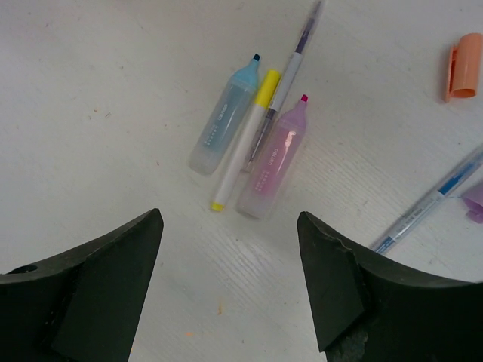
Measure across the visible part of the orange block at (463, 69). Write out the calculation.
Real span ≈ 4.3 cm
Edges: (460, 97), (467, 34)
Apparent span = √((467 - 460)² + (97 - 34)²) = 63 px
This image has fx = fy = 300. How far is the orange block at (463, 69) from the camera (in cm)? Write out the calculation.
Depth = focal length · real span / apparent span = 300 · 4.3 / 63 = 20.5 cm
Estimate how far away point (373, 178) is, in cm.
23.0
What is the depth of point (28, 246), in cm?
28.6
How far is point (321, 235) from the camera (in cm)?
10.8
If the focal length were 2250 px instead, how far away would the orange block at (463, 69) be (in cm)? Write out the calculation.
Depth = focal length · real span / apparent span = 2250 · 4.3 / 63 = 153.6 cm
